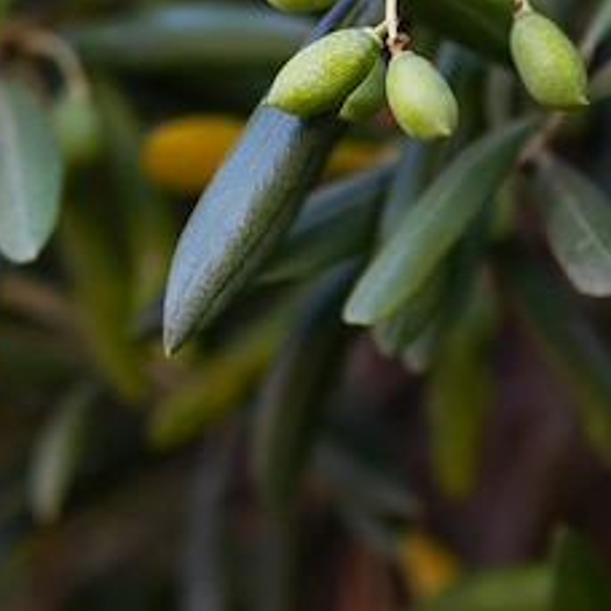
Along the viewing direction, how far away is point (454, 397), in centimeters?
About 44.1 cm.
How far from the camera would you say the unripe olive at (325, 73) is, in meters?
About 0.310 m.
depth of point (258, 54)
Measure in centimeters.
About 42.2 cm.
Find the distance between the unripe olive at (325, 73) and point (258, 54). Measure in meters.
About 0.112 m.
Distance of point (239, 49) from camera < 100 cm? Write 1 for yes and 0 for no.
1
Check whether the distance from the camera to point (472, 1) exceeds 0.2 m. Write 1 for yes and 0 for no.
1
